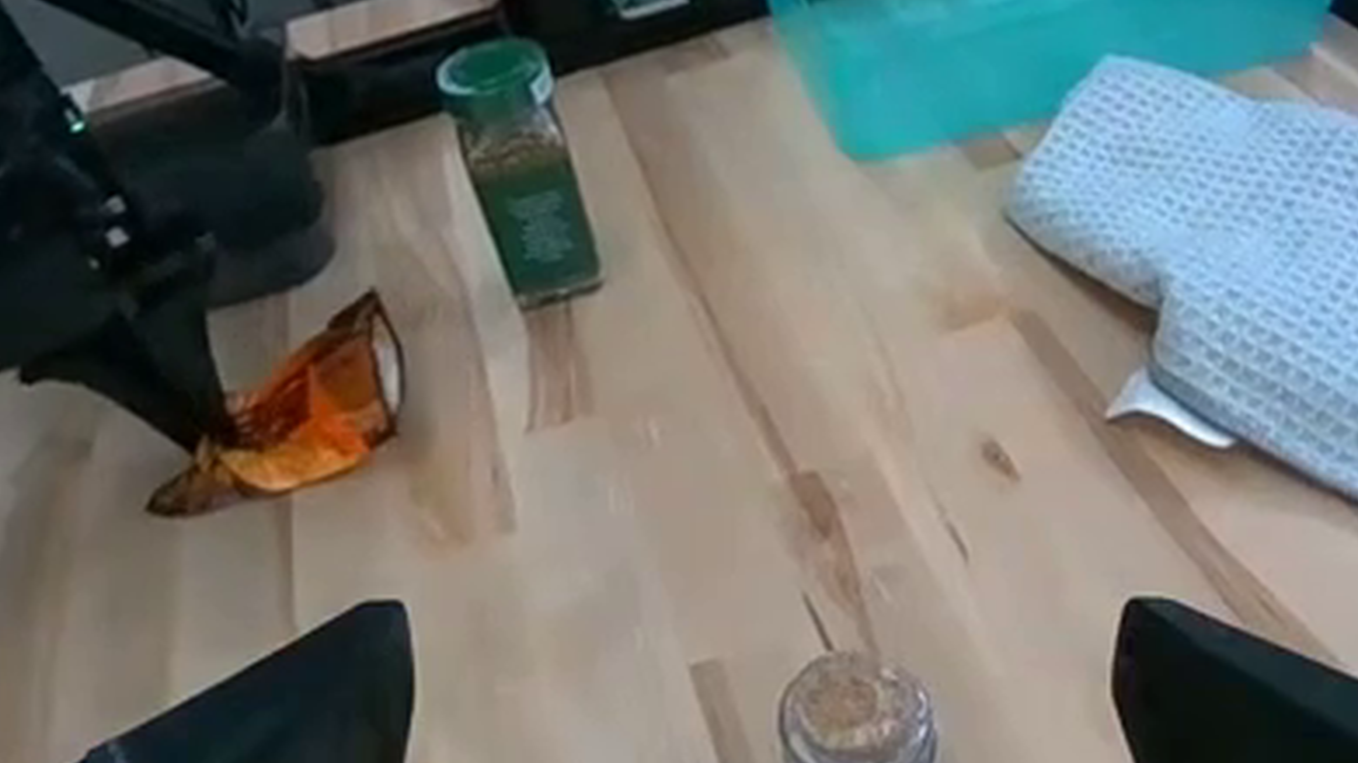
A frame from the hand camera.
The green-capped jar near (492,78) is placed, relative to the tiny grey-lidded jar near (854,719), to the left in this shot.
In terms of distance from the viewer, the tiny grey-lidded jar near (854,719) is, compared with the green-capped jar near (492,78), closer.
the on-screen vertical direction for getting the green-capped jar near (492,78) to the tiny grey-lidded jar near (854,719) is down
